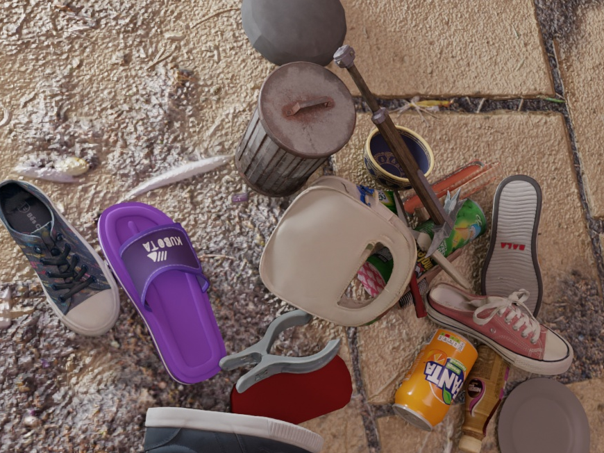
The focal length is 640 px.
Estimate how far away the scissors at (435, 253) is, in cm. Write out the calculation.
Opposite edges: (457, 189), (419, 317)
Actual size across the view ≈ 19.9 cm
Size in pixels = √((457 - 419)² + (317 - 189)²) = 134 px
Distance = focal length × actual size / size in pixels = 640 × 19.9 / 134 = 95.0 cm
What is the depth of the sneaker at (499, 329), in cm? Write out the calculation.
Opposite edges: (433, 286), (572, 362)
Actual size across the view ≈ 24.1 cm
Size in pixels = √((572 - 433)² + (362 - 286)²) = 158 px
Distance = focal length × actual size / size in pixels = 640 × 24.1 / 158 = 97.6 cm
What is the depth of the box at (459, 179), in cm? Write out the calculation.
Opposite edges: (406, 212), (500, 162)
Actual size across the view ≈ 17.5 cm
Size in pixels = √((500 - 406)² + (212 - 162)²) = 106 px
Distance = focal length × actual size / size in pixels = 640 × 17.5 / 106 = 105.7 cm
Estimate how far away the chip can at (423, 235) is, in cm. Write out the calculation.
Opposite edges: (364, 289), (484, 212)
Actual size across the view ≈ 22.4 cm
Size in pixels = √((484 - 364)² + (289 - 212)²) = 143 px
Distance = focal length × actual size / size in pixels = 640 × 22.4 / 143 = 100.3 cm
